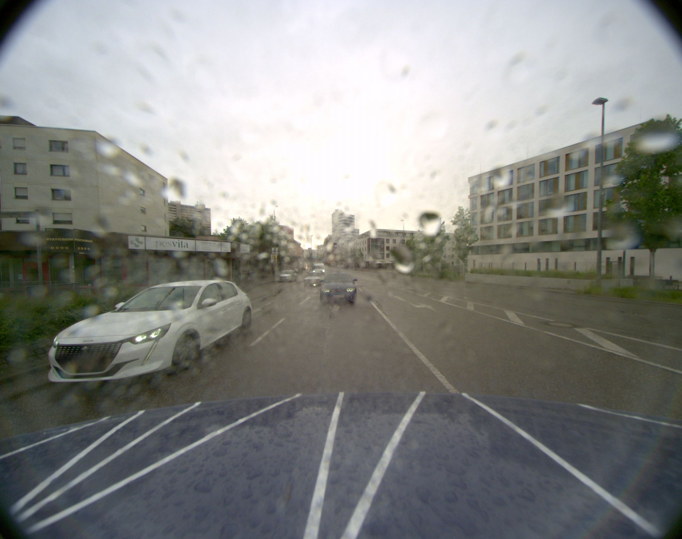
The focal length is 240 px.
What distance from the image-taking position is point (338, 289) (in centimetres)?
1071

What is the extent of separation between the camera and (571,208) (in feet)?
125

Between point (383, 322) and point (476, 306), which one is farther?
point (476, 306)

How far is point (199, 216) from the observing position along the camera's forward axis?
73.9 metres

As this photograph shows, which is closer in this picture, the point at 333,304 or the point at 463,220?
the point at 333,304

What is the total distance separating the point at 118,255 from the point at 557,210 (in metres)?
55.8

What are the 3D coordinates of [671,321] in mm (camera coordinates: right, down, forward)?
(9535, 1426, 6946)

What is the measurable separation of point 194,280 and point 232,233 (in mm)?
25605

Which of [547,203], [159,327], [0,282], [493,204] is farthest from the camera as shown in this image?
[493,204]

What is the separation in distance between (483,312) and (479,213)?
161 feet

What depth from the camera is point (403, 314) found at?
8.66 metres

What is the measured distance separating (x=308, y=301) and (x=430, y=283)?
14617 millimetres

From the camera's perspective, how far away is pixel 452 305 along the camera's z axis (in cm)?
1031

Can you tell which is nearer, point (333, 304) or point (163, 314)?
point (163, 314)

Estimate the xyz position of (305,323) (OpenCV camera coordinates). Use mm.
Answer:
(-1197, 1653, 7701)

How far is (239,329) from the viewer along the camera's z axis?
237 inches

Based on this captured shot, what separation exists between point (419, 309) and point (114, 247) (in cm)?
1759

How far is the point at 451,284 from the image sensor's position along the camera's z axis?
21225 millimetres

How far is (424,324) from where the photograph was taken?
711cm

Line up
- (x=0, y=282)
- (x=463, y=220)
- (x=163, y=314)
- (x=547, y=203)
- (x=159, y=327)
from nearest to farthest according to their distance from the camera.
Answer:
(x=159, y=327), (x=163, y=314), (x=0, y=282), (x=463, y=220), (x=547, y=203)

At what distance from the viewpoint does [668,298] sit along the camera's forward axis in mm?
10091

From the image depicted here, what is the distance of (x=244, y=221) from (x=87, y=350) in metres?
44.2

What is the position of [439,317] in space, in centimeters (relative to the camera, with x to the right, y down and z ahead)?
(322, 150, 793)
